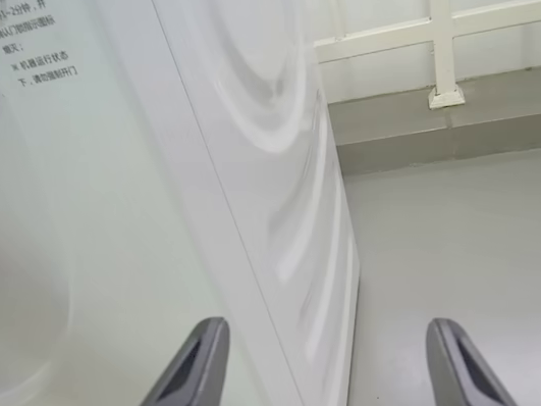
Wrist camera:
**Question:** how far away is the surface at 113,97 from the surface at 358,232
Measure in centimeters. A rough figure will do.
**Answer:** 74 cm

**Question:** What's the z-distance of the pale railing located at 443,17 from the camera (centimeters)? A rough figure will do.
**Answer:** 109 cm

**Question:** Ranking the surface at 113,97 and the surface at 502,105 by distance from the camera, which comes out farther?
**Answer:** the surface at 502,105

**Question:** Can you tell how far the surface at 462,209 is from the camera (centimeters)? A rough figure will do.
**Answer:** 91 cm

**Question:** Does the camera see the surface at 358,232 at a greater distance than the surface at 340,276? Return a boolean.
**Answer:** true

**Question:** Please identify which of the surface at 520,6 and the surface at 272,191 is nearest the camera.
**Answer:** the surface at 272,191

